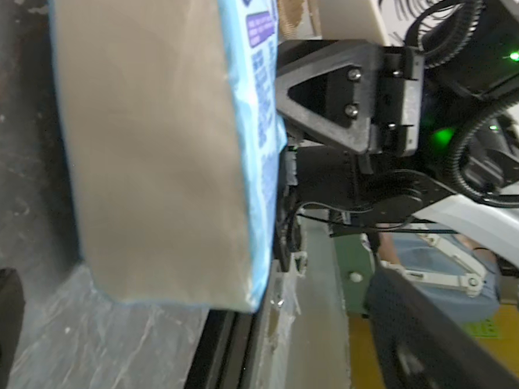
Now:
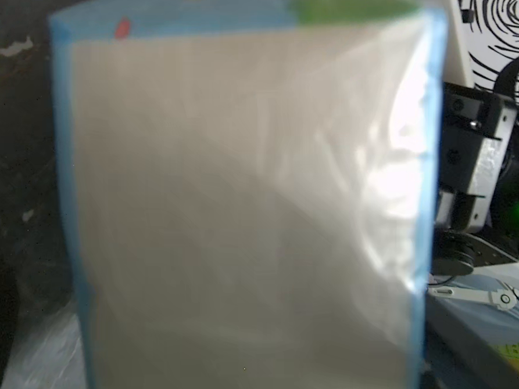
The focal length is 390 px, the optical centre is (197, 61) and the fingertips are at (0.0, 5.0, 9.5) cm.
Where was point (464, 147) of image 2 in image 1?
[394, 91]
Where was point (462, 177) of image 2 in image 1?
[397, 113]
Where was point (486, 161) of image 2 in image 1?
[410, 97]
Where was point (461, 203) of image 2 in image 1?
[398, 131]
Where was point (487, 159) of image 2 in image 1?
[410, 95]
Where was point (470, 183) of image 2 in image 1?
[402, 116]
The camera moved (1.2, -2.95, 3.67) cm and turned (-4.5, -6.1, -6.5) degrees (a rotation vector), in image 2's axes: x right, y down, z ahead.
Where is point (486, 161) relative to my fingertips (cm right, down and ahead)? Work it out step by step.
Same point in image 1: (410, 97)
Lens distortion: small
With the camera's turn undone = (410, 97) rotated by (4.5, 6.1, 6.5) degrees = (461, 95)
Shift in y = 95 − 161 = -66 px
Pixels from centre = 95 − 61 = 34 px
Depth = (focal length × move down − pixels from centre × move ahead) / shift = (390 × (-2.95) − 34 × 3.67) / (-66) = (-1150.5 − 124.78) / (-66) = -1275.28 / (-66) = 19.3 cm
Right of the camera ≈ 14.3 cm
Down from the camera ≈ 4.7 cm
From the fingertips = (right, down, depth) − fingertips = (14.3, 4.7, 19.3) − (0.0, 5.0, 9.5) = (14.3, -0.3, 9.8) cm
Between the fingers? no
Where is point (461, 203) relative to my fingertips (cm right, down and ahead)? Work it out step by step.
Same point in image 1: (398, 131)
Lens distortion: small
With the camera's turn undone = (398, 131) rotated by (4.5, 6.1, 6.5) degrees = (442, 129)
Shift in y = 129 − 203 = -74 px
Pixels from centre = 129 − 61 = 68 px
Depth = (focal length × move down − pixels from centre × move ahead) / shift = (390 × (-2.95) − 68 × 3.67) / (-74) = (-1150.5 − 249.56) / (-74) = -1400.06 / (-74) = 18.9 cm
Right of the camera ≈ 12.8 cm
Down from the camera ≈ 6.5 cm
From the fingertips = (right, down, depth) − fingertips = (12.8, 6.5, 18.9) − (0.0, 5.0, 9.5) = (12.8, 1.5, 9.4) cm
Between the fingers? no
